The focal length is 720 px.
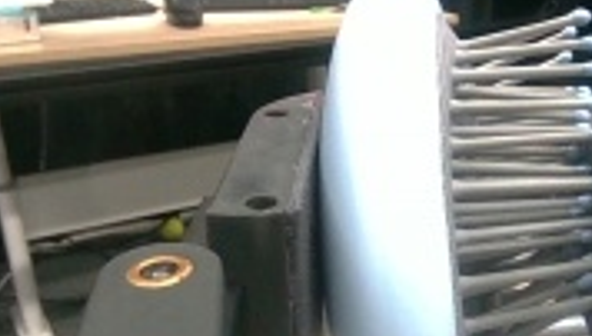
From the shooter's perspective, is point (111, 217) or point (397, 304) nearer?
point (397, 304)

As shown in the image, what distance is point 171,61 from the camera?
1125mm

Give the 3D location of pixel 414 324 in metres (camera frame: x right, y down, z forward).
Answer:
(0.015, 0.019, 0.087)

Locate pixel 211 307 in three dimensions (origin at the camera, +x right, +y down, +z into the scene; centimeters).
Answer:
(-0.8, 1.4, 7.5)

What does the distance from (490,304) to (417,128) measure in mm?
26

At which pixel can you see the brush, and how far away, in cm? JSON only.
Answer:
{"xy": [414, 307], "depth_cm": 8.7}

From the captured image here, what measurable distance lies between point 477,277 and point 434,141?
20 millimetres

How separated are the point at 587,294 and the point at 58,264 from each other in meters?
2.102

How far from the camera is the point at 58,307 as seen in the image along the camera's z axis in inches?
74.33

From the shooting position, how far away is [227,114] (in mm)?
1879

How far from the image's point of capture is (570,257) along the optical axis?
3.74 inches

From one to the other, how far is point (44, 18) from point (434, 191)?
1353 millimetres

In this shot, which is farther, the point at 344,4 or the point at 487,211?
the point at 344,4

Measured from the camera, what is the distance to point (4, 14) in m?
1.201

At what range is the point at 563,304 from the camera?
92 millimetres

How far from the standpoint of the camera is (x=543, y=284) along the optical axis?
3.72 inches

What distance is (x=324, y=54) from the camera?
4.090 ft

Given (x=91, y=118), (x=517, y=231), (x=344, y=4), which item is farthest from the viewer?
(x=91, y=118)
